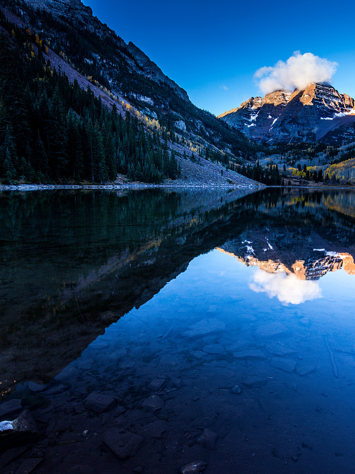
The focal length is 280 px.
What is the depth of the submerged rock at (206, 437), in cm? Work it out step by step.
Opposite edges: (198, 438), (215, 447)
Actual span ≈ 25.7 cm
Apparent span = sqrt((215 - 198)^2 + (447 - 438)^2) = 19 px
Distance from the camera = focal length * actual span / apparent span = 280 * 25.7 / 19 = 378.7 cm
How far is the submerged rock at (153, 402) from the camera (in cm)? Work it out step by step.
Opposite edges: (141, 404), (163, 404)
Actual span ≈ 34.7 cm
Apparent span = 163 - 141 = 22 px
Distance from the camera = focal length * actual span / apparent span = 280 * 34.7 / 22 = 441.6 cm
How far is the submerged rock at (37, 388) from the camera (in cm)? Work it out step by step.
Opposite edges: (27, 384), (47, 387)
Actual span ≈ 33.1 cm
Apparent span = sqrt((47 - 27)^2 + (387 - 384)^2) = 20 px
Distance from the camera = focal length * actual span / apparent span = 280 * 33.1 / 20 = 463.4 cm
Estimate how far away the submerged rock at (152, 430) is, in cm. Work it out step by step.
Opposite edges: (141, 429), (166, 429)
Actual span ≈ 34.1 cm
Apparent span = 166 - 141 = 25 px
Distance from the camera = focal length * actual span / apparent span = 280 * 34.1 / 25 = 381.9 cm
